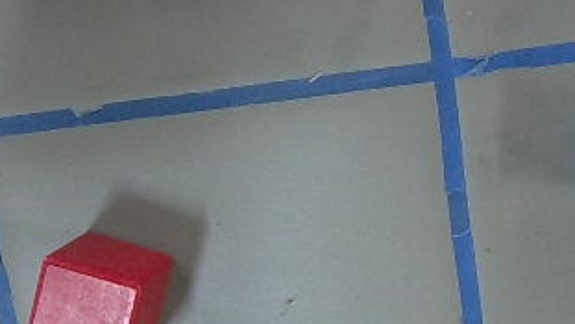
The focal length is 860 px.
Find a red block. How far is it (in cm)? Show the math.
Location: (100, 286)
Edge pixels: (38, 286), (159, 319)
Size in pixels = √((159 - 38)² + (319 - 286)²) = 125 px
Physical size ≈ 6.3 cm
Depth = focal length × physical size / size in pixels = 860 × 6.3 / 125 = 43.3 cm
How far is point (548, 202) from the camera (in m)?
0.431
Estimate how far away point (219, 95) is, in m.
0.434
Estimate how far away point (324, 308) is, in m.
0.447
